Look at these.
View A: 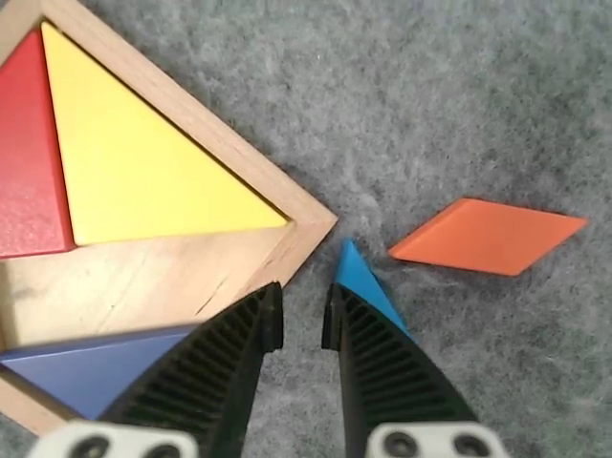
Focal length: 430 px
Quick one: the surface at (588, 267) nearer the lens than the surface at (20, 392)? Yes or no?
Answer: no
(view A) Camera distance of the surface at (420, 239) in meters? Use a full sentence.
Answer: The range from the camera to the surface at (420, 239) is 0.152 m.
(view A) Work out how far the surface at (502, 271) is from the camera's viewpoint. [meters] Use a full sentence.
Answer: The distance between the lens and the surface at (502, 271) is 0.158 m.
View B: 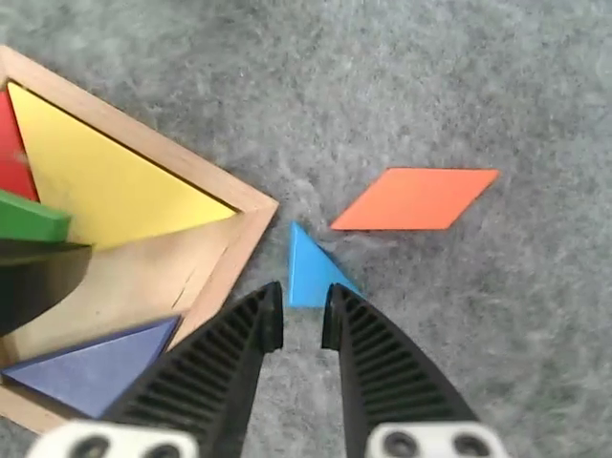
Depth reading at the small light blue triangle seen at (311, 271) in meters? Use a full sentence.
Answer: From the viewpoint of this photo, the small light blue triangle seen at (311, 271) is 0.173 m away.
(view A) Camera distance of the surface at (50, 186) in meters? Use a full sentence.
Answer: The distance between the camera and the surface at (50, 186) comes out to 0.135 m.
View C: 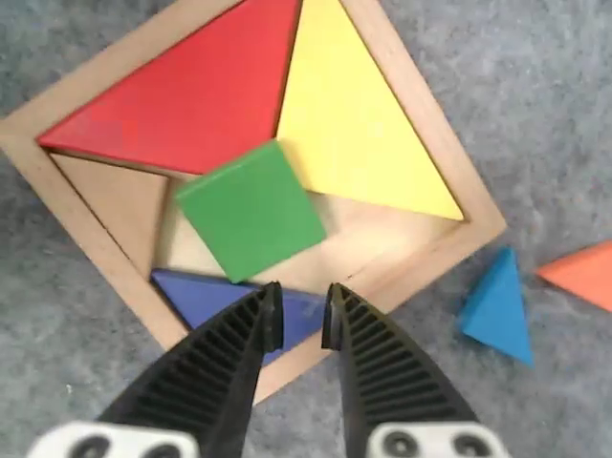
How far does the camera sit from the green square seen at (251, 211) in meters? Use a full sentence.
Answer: The distance from the camera to the green square seen at (251, 211) is 0.136 m.
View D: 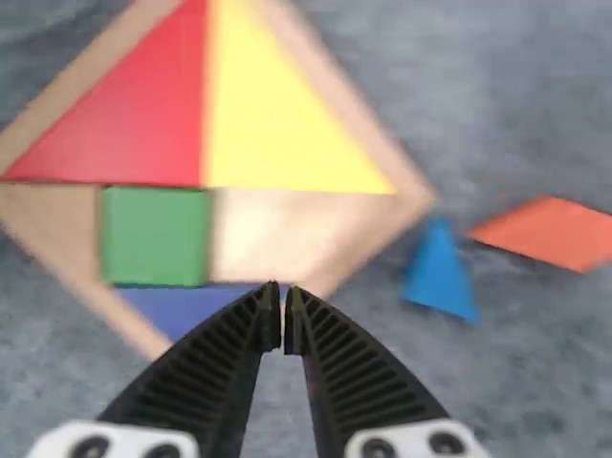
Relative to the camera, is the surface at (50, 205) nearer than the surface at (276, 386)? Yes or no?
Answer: yes
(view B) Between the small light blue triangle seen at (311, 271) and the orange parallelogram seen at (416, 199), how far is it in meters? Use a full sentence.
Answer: As the crow flies, the orange parallelogram seen at (416, 199) to the small light blue triangle seen at (311, 271) is 0.052 m.
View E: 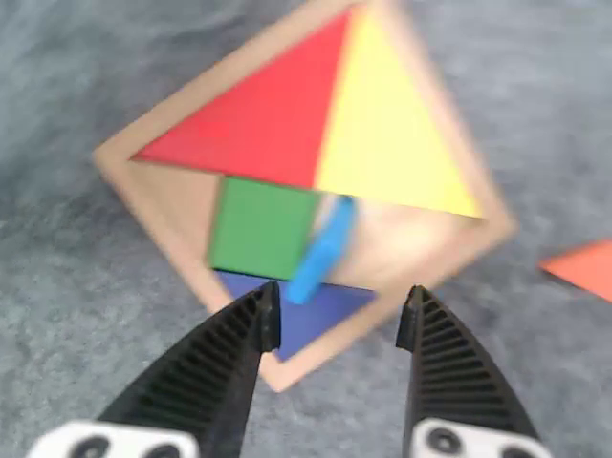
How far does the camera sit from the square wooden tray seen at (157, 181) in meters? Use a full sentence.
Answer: Along the camera's viewing axis, the square wooden tray seen at (157, 181) is 0.163 m out.
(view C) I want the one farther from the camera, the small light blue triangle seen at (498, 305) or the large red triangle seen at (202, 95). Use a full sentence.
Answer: Of the pair the small light blue triangle seen at (498, 305) and the large red triangle seen at (202, 95), the one farther out is the small light blue triangle.
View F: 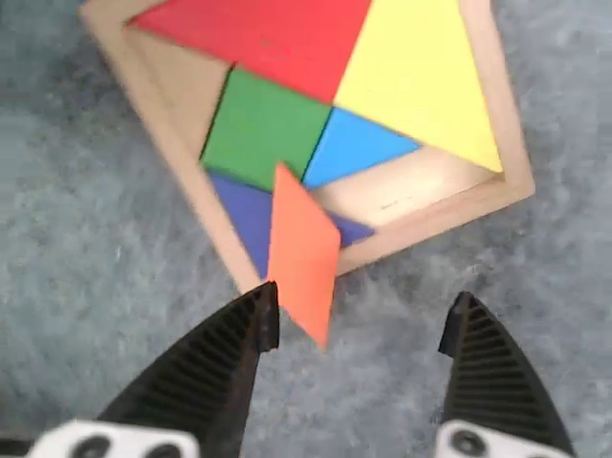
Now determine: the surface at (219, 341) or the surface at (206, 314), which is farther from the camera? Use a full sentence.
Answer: Checking the surface at (219, 341) against the surface at (206, 314), the farther from the camera turns out to be the surface at (206, 314).
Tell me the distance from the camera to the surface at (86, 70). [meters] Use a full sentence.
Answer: From the lens, the surface at (86, 70) is about 0.146 m away.
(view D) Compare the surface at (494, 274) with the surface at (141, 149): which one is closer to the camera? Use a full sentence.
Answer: Comparing the surface at (494, 274) with the surface at (141, 149), the nearer to the camera is the surface at (141, 149).
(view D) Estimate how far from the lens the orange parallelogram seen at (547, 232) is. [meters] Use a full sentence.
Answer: Along the camera's viewing axis, the orange parallelogram seen at (547, 232) is 0.169 m out.
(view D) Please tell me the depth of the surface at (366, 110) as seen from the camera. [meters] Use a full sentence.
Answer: Seen from the camera, the surface at (366, 110) lies at a depth of 0.153 m.
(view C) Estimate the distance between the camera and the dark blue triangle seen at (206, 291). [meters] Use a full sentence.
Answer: The dark blue triangle seen at (206, 291) has a depth from the camera of 0.142 m.
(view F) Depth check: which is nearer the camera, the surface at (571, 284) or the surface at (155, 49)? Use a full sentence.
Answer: Comparing how far the surface at (571, 284) and the surface at (155, 49) are from the camera, the nearer is the surface at (155, 49).
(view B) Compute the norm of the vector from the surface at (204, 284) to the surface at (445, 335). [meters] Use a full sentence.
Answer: A string stretched from the surface at (204, 284) to the surface at (445, 335) would measure 0.104 m.
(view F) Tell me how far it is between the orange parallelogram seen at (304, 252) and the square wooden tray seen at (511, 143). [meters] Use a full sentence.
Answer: Going straight from the orange parallelogram seen at (304, 252) to the square wooden tray seen at (511, 143) covers 0.085 m.
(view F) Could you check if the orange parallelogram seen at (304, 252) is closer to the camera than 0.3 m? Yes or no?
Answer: yes
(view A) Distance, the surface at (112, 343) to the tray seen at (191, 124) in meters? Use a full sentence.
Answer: The surface at (112, 343) and the tray seen at (191, 124) sit about 0.077 m from each other.
